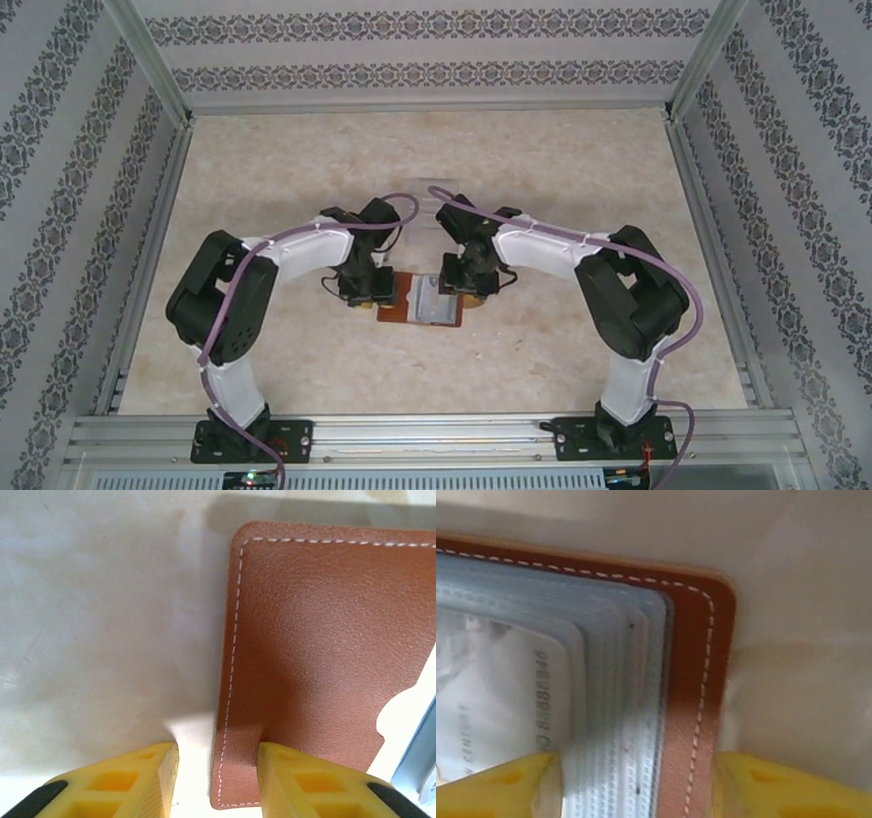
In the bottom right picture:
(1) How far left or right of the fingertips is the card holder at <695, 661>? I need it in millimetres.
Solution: 11 mm to the right
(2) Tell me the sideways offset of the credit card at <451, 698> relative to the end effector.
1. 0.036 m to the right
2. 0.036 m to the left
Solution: 2
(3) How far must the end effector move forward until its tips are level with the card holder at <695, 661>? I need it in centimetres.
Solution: 0.6 cm
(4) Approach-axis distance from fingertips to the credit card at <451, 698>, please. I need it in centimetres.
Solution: 0.6 cm
